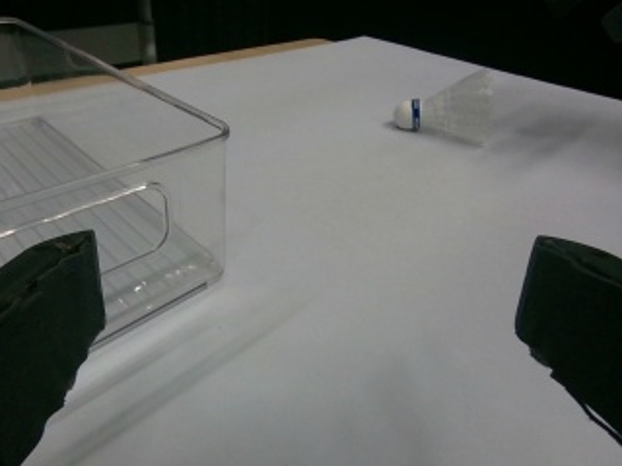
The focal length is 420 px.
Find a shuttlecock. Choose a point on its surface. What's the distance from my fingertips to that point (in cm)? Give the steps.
Where the fingertips would meet: pixel (306, 261), depth ≈ 11.4 cm
Shuttlecock: pixel (451, 113), depth ≈ 38.0 cm
Ahead = object depth - fingertip depth = 38.0 - 11.4 = 26.6 cm
Right of the fingertips ≈ 15.5 cm
Down from the fingertips ≈ -11.6 cm
Distance = sqrt(ahead^2 + right^2 + down^2) = sqrt(26.6^2 + 15.5^2 + (-11.6)^2) = 32.9 cm
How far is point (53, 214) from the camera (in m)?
0.13
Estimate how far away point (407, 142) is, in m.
0.36
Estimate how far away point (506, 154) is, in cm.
36.1
